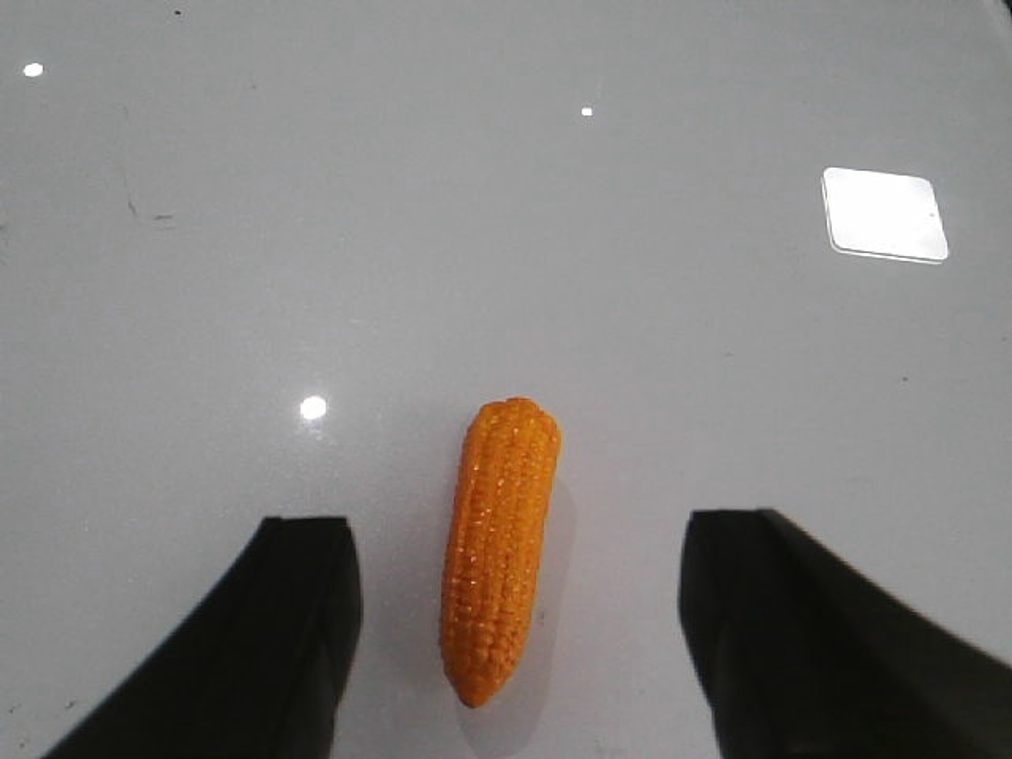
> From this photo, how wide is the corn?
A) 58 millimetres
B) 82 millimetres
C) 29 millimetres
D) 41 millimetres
D)
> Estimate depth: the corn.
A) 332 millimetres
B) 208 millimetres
A)
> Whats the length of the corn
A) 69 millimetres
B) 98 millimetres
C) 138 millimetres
C)
